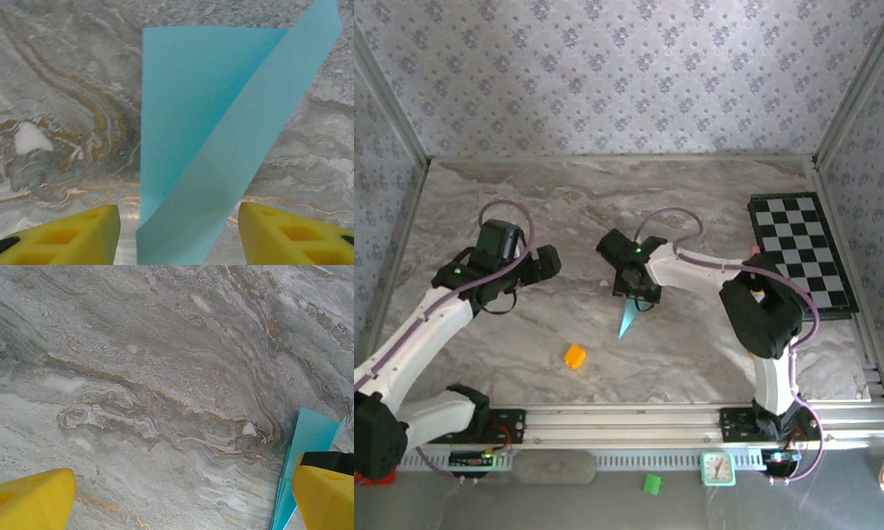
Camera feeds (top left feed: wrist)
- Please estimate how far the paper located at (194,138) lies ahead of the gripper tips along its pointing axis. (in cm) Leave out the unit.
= 2.4
